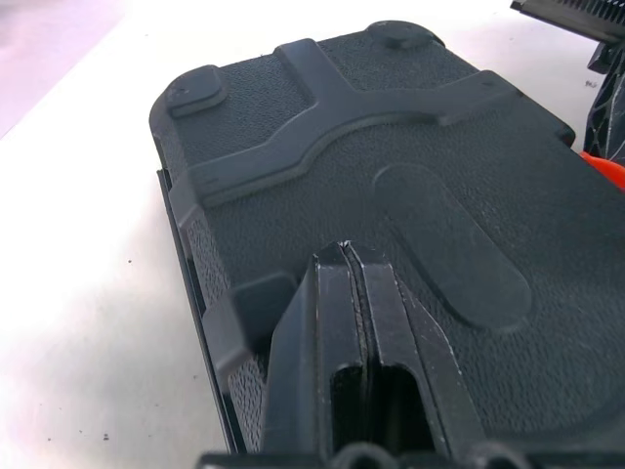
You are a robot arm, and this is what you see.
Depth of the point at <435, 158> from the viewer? About 124 mm.
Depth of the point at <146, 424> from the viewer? About 128 mm.
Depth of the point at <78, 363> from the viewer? About 142 mm.
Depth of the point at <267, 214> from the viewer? About 111 mm.
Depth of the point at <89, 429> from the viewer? About 128 mm.
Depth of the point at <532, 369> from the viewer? About 87 mm.
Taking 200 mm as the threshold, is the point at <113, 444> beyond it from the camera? no
